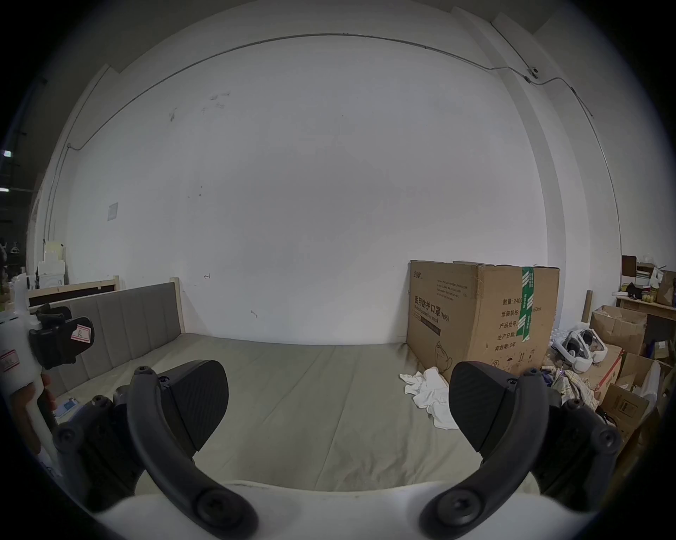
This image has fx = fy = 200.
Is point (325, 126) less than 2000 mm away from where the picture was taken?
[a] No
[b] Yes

[b]

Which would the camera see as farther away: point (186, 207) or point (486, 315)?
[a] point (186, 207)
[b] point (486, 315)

[a]

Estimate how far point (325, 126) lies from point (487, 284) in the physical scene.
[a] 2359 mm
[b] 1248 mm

[b]

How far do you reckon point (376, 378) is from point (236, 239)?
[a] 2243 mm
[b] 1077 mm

[b]

